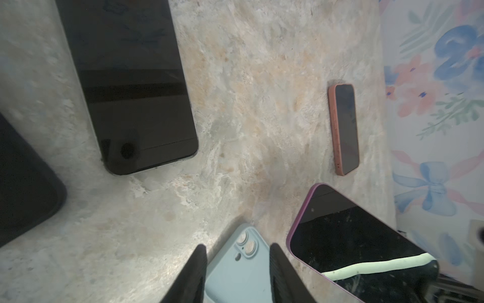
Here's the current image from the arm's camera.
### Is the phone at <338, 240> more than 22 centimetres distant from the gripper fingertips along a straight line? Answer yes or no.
no

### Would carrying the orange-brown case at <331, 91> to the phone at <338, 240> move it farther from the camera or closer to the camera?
closer

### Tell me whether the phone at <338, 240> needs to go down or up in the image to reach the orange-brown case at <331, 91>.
up

